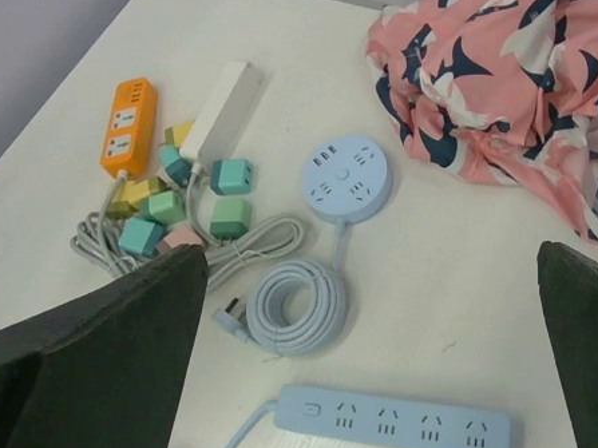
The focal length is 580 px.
- Ignoring left-right and up-down, how far ahead of the fingers along the gripper's axis is the socket strip at (462, 432) in cm?
= 7.9
- For alignment with the socket strip at (462, 432), is a rightward move of the end effector required?
= yes
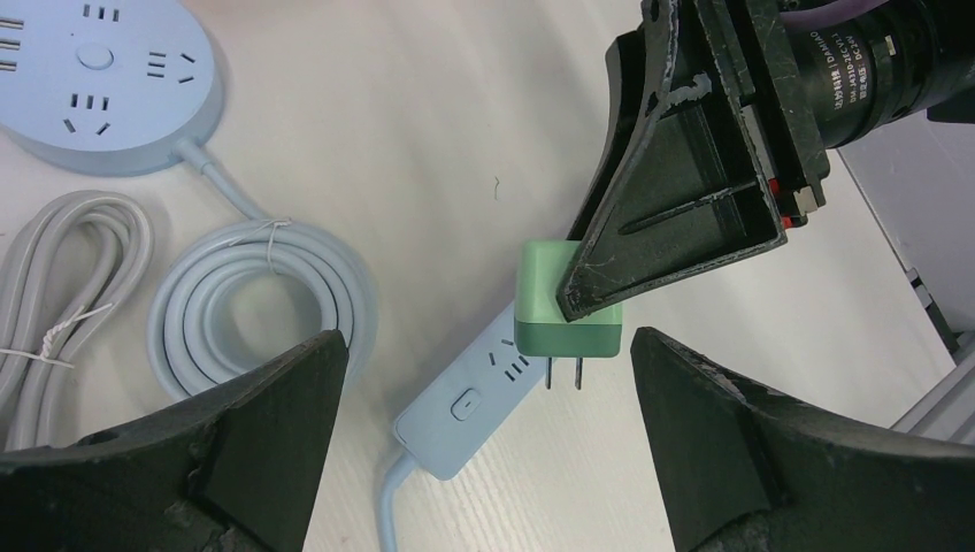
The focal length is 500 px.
- Ignoring left-right and up-down, how far ahead of the fingers along the gripper's axis is the pale blue power strip at (461, 407) in cm?
= 3.7
- For alignment with the green USB charger plug, is a rightward move of the end effector required?
= yes
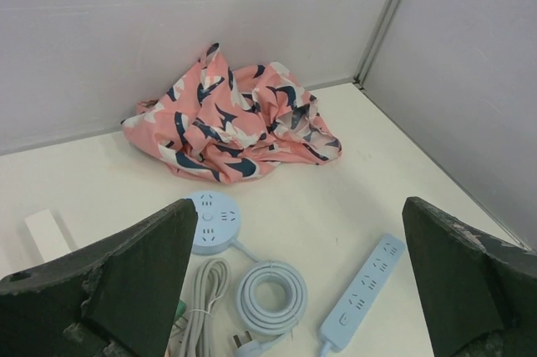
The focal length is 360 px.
- Ignoring left-right and up-down, how far ahead of the fingers along the gripper's axis is the pale blue power strip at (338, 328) in cm?
= 5.9
- For alignment with the pale blue power strip, is a rightward move of the end effector required?
= yes
